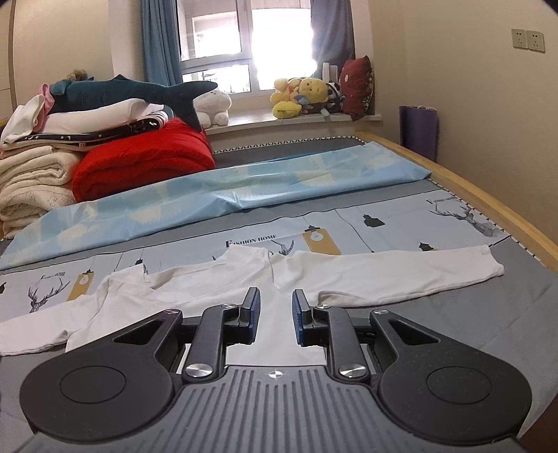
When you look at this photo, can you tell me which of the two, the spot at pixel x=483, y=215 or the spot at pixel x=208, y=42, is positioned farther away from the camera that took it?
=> the spot at pixel x=208, y=42
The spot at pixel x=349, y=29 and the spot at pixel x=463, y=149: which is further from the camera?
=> the spot at pixel x=349, y=29
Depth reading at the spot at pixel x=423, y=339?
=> 0.069 m
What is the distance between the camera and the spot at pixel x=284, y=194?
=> 0.794 m
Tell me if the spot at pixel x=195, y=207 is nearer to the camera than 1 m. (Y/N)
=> Y
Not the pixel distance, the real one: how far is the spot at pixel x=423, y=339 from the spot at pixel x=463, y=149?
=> 1.379 m
